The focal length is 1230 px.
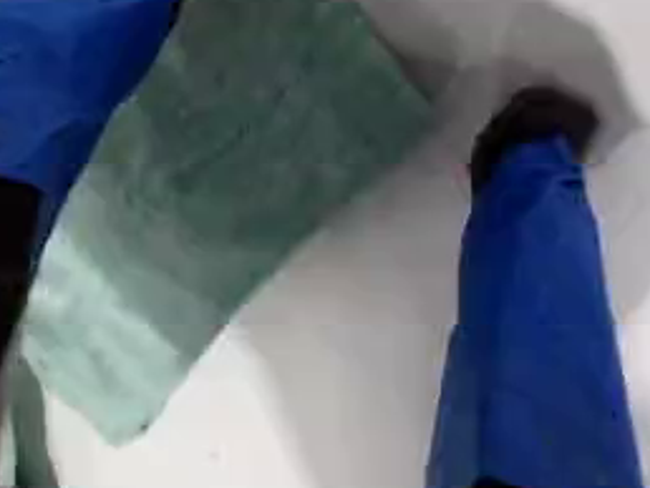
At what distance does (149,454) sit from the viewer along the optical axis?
0.259 meters

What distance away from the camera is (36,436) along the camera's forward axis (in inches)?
10.62

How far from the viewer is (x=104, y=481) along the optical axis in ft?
0.884

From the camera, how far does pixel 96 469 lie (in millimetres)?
269

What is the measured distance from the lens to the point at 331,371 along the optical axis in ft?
0.746

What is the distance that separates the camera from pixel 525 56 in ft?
0.544

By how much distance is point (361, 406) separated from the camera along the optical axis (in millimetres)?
228

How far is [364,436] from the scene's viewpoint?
0.757 ft

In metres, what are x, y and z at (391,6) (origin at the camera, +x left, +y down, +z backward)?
(-0.009, -0.033, -0.173)

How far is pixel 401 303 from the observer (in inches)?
8.31
